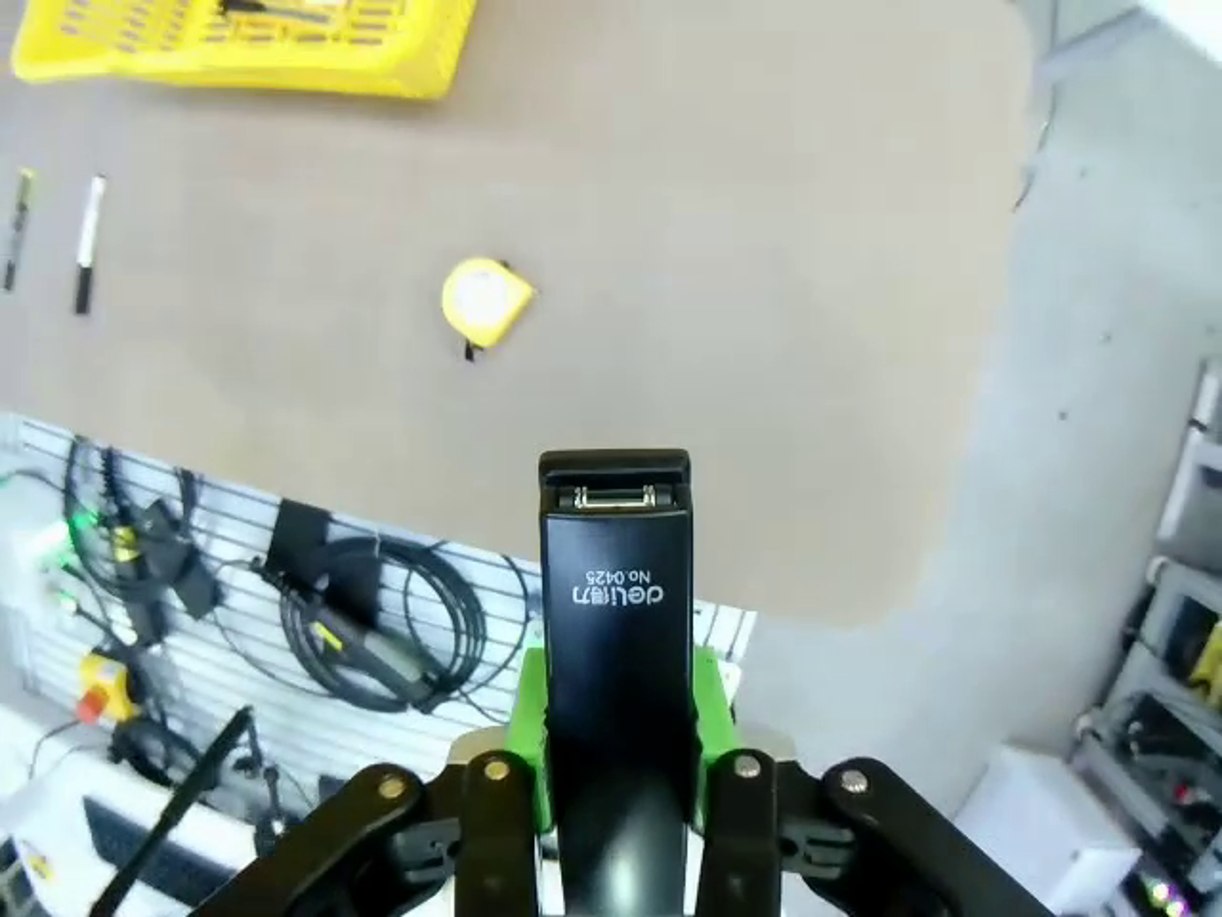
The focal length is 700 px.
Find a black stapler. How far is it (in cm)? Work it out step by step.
Position in the image: (617, 593)
Edge pixels: (546, 684), (691, 681)
Span in the image = √((691 - 546)² + (684 - 681)²) = 145 px
Real span ≈ 2.5 cm
Distance from the camera = focal length · real span / span in the image = 700 · 2.5 / 145 = 12.1 cm
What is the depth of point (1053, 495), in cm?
147.7
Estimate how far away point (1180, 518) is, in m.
1.451
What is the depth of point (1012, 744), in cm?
163.9
